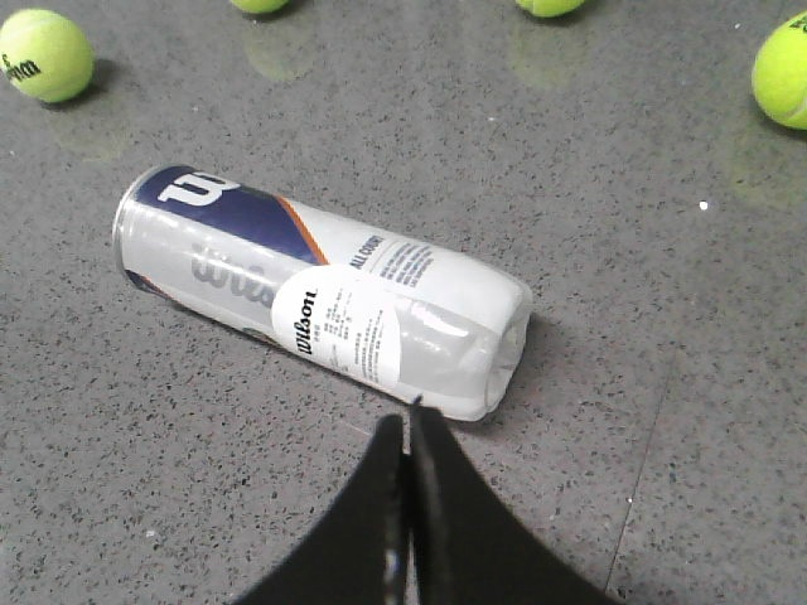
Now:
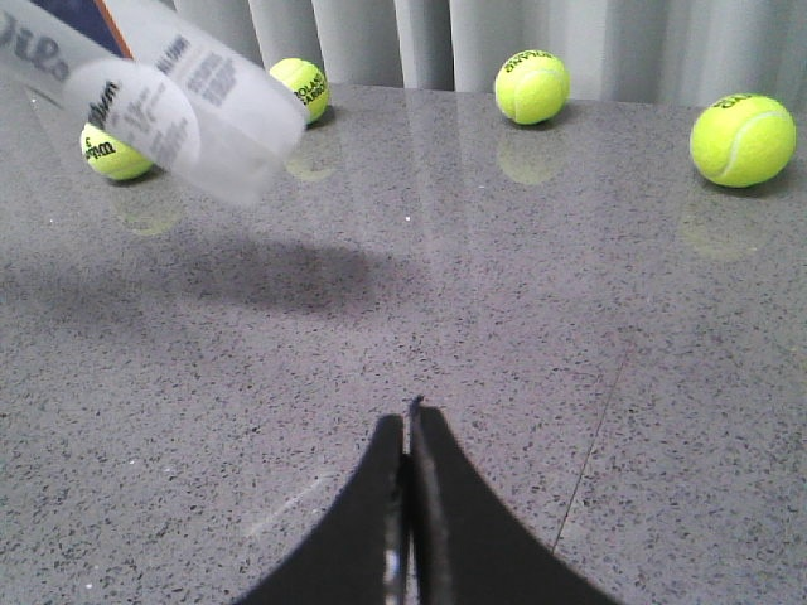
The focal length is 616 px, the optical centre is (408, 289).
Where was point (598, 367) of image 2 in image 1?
[634, 401]
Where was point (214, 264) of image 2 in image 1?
hidden
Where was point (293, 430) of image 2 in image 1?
[291, 483]
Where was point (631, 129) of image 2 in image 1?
[673, 26]
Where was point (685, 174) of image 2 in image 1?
[739, 103]
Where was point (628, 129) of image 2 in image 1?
[670, 26]
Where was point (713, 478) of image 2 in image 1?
[763, 562]
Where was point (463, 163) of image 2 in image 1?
[469, 79]
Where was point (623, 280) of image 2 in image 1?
[664, 271]
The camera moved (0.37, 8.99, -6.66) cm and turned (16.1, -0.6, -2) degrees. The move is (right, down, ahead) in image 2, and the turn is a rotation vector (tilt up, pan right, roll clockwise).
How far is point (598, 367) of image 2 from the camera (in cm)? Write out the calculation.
Match in image 1: (634, 401)
Lens distortion: small
With the camera's turn undone = (634, 401) rotated by (-16.1, 0.6, 2) degrees = (657, 605)
Parallax in y = 605 − 367 = 238 px
Pixels from centre = 605 − 289 = 316 px
Depth = (focal length × move down − pixels from centre × move ahead) / parallax = (616 × 8.99 − 316 × (-6.66)) / 238 = (5537.84 − (-2104.56)) / 238 = 7642.4 / 238 = 32.1 cm
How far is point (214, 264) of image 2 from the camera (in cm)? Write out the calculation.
Match in image 1: hidden, so can't triangulate
Depth by eye ≈ 45.8 cm
